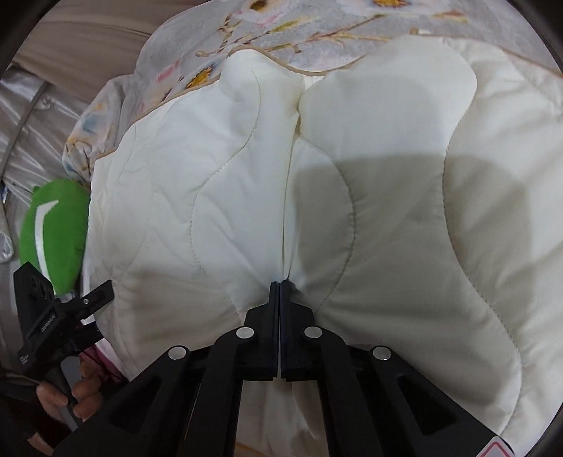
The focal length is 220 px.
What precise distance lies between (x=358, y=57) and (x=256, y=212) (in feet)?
0.548

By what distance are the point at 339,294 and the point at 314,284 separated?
0.015 meters

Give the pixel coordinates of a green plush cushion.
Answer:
(52,229)

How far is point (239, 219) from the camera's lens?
13.5 centimetres

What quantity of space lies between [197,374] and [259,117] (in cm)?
15.0

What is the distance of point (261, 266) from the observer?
12.8cm

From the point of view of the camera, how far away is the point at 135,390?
1.69 inches

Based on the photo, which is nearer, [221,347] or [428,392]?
[428,392]

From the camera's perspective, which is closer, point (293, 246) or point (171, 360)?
point (171, 360)

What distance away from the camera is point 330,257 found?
0.364 ft

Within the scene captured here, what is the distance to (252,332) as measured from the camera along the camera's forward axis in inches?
3.01

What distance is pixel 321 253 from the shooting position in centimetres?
11.4

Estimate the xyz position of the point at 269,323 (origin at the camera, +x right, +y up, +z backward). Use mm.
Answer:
(-6, -36, -86)

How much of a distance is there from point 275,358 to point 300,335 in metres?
0.013

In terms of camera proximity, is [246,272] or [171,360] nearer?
[171,360]

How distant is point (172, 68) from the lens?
1.066 feet

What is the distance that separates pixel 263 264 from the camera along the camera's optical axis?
128mm

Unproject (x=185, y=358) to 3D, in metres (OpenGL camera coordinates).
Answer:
(-0.034, -0.043, -0.062)
